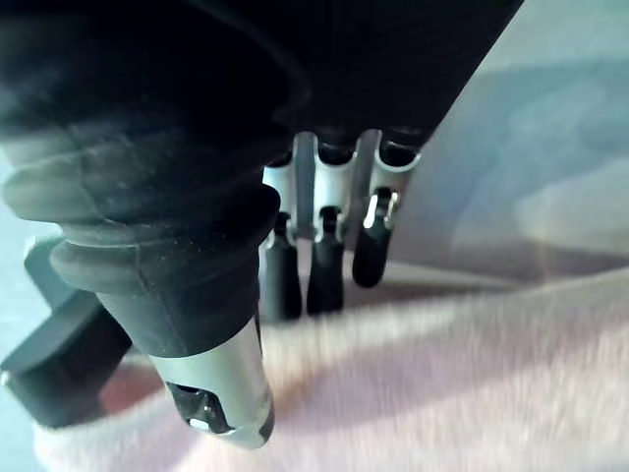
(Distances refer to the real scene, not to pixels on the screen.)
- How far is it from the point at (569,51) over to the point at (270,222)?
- 125 mm
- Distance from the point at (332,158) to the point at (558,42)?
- 89 mm
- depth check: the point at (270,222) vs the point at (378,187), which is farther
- the point at (378,187)
